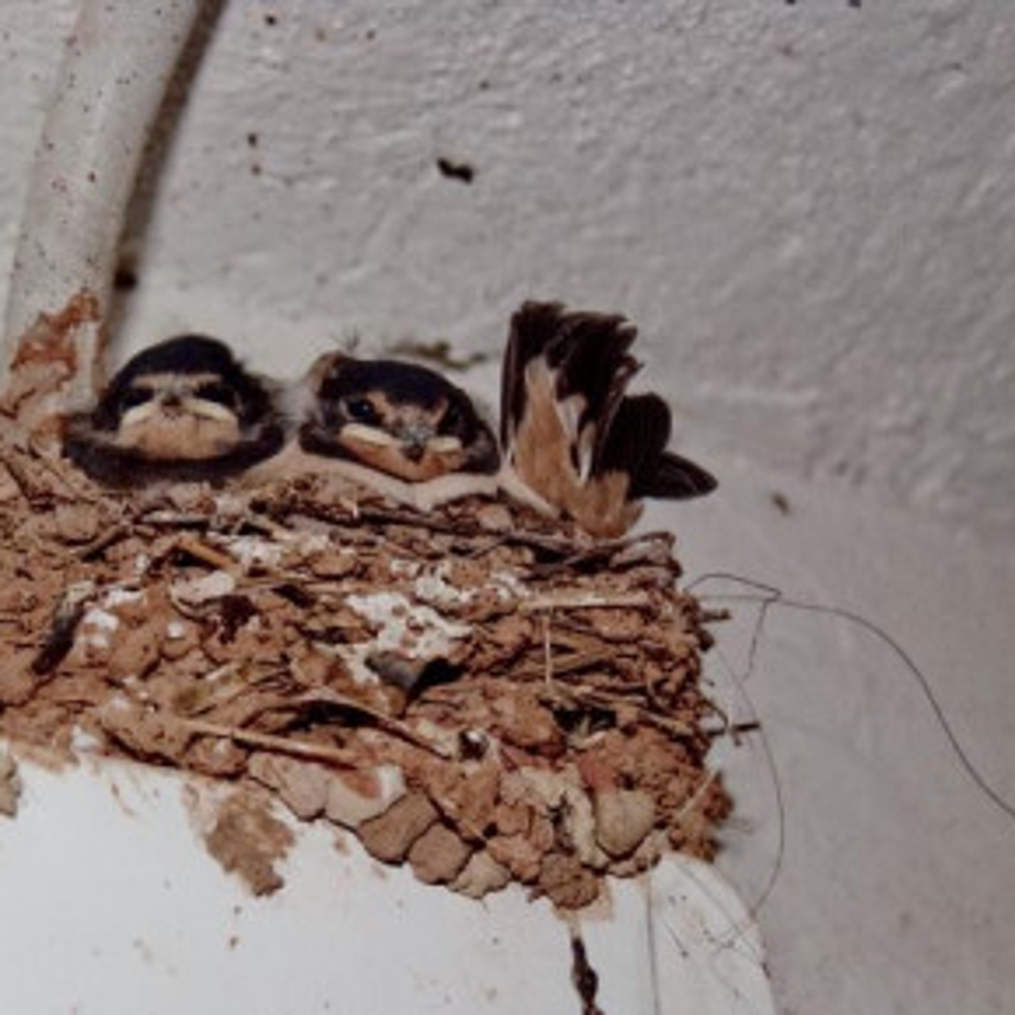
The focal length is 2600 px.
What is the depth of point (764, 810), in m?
0.458
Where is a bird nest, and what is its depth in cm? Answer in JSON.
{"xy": [330, 656], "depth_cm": 36.0}
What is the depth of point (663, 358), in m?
0.488
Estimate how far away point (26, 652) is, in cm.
35.1
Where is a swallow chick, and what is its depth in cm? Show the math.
Location: (393, 432)
Opposite edges: (302, 400), (498, 467)
Size in the image = sqrt((498 - 302)^2 + (467 - 400)^2) = 207 px
Actual size ≈ 3.5 cm
Distance = focal length * actual size / size in the image = 2600 * 3.5 / 207 = 44.0 cm
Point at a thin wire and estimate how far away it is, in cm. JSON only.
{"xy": [953, 743], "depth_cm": 48.9}
